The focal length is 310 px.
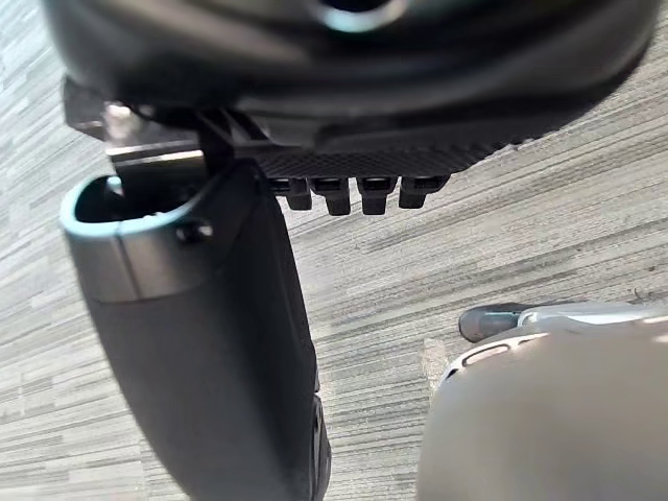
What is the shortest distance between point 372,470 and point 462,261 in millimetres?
415

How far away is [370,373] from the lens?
1.933 feet

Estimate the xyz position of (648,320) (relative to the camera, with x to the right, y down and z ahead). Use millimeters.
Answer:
(121, 26, 121)

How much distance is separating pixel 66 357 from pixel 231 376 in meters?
1.137

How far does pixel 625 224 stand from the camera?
483mm

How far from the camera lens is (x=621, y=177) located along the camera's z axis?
489 millimetres

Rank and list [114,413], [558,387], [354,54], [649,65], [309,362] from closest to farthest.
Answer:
[354,54]
[309,362]
[558,387]
[649,65]
[114,413]

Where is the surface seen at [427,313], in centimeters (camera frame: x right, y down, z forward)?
(15.5, 10.5, 56.5)

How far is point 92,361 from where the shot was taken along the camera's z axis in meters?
0.833

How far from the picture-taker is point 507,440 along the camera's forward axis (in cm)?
11.1

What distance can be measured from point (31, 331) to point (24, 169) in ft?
1.780

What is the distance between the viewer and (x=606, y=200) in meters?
0.493

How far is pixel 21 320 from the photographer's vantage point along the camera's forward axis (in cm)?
95.1

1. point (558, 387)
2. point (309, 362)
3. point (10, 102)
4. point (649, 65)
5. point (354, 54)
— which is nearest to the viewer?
point (354, 54)

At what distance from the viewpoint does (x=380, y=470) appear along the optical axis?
1.870 ft

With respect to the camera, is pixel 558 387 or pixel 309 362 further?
pixel 558 387

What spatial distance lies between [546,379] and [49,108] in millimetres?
1479

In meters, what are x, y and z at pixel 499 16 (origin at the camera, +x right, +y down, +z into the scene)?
(0.023, -0.034, 0.044)

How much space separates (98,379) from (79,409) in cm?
11.2

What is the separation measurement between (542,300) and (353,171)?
0.548 metres

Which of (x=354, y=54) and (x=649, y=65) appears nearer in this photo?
(x=354, y=54)

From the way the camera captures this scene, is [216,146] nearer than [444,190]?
Yes

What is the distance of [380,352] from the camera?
1.923 feet
